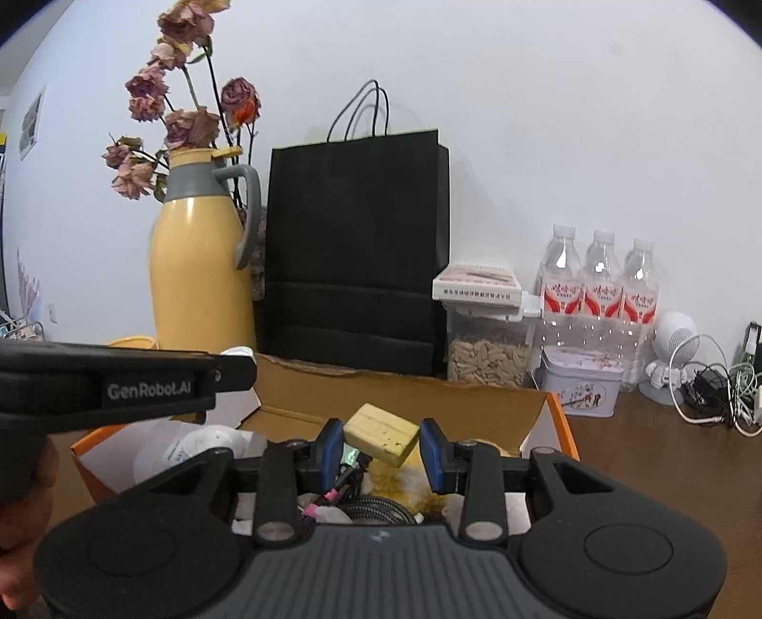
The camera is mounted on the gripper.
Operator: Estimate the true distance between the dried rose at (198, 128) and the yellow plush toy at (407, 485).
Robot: 489 mm
